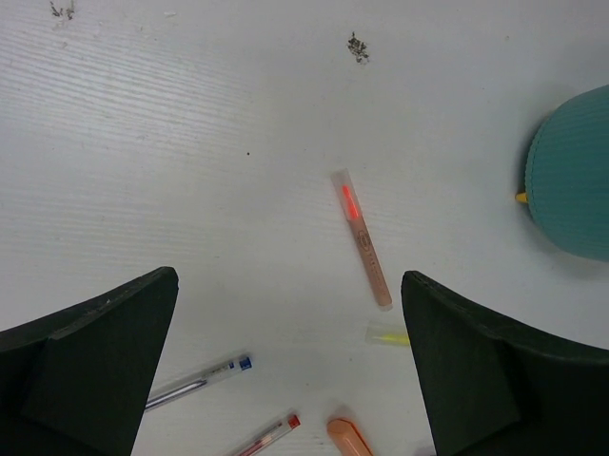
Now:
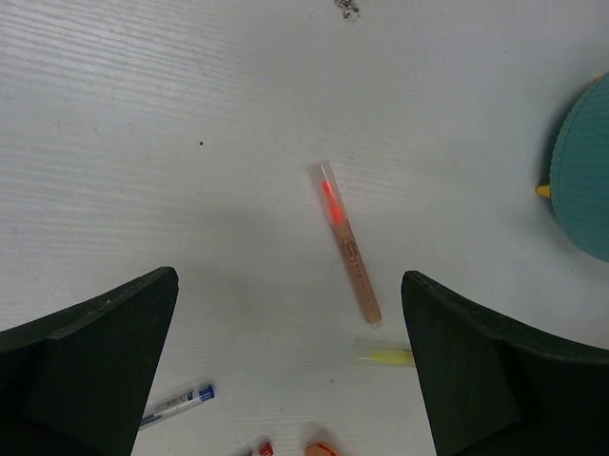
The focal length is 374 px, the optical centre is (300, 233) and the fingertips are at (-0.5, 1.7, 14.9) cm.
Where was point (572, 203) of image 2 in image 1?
[545, 206]
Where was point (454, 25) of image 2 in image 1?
[443, 68]
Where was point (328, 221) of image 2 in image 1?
[346, 217]
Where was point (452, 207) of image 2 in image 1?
[447, 210]
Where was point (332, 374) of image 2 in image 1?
[351, 353]
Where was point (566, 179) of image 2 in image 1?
[538, 186]
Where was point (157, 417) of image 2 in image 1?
[204, 382]
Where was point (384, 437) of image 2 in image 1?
[397, 416]
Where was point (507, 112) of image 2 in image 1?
[487, 134]
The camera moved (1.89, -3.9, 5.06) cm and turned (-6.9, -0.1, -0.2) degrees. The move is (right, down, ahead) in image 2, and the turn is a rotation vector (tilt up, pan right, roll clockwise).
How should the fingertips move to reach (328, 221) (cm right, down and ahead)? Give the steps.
In image 1: (346, 217)
Lens distortion: small
Corrected for the turn = (346, 217) rotated by (6.9, 0.1, 0.2) degrees = (347, 172)
Parallax in y = 172 - 221 = -49 px
Pixels from centre = 172 - 233 = -61 px
Depth = (focal length * move down - pixels from centre * move ahead) / parallax = (374 * (-3.9) - (-61) * 5.06) / (-49) = (-1458.6 - (-308.66)) / (-49) = -1149.94 / (-49) = 23.5 cm
Right of the camera = (x - centre x) * depth / focal length = (328 - 300) * 23.5 / 374 = 1.8 cm
Down from the camera = (y - centre y) * depth / focal length = (221 - 233) * 23.5 / 374 = -0.8 cm
Offset = (right, down, depth) - fingertips = (1.8, -0.8, 23.5) - (-0.5, 1.7, 14.9) = (2.3, -2.5, 8.6) cm
Between the fingers? no
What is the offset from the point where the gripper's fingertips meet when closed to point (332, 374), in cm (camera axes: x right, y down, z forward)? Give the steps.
In image 1: (351, 353)
Lens distortion: small
Corrected for the turn = (351, 353) rotated by (6.9, 0.1, 0.2) degrees = (350, 305)
Parallax in y = 305 - 374 = -69 px
Pixels from centre = 305 - 233 = 72 px
Depth = (focal length * move down - pixels from centre * move ahead) / parallax = (374 * (-3.9) - 72 * 5.06) / (-69) = (-1458.6 - 364.32) / (-69) = -1822.92 / (-69) = 26.4 cm
Right of the camera = (x - centre x) * depth / focal length = (332 - 300) * 26.4 / 374 = 2.3 cm
Down from the camera = (y - centre y) * depth / focal length = (374 - 233) * 26.4 / 374 = 10.0 cm
Offset = (right, down, depth) - fingertips = (2.3, 10.0, 26.4) - (-0.5, 1.7, 14.9) = (2.8, 8.3, 11.5) cm
Between the fingers? no
